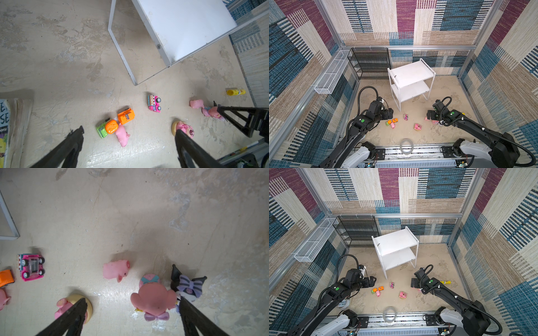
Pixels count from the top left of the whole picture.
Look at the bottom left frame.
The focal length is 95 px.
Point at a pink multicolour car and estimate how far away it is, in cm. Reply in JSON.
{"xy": [31, 266], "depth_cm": 18.5}
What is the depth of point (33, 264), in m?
0.19
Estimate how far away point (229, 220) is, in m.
0.14
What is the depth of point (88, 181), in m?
0.18
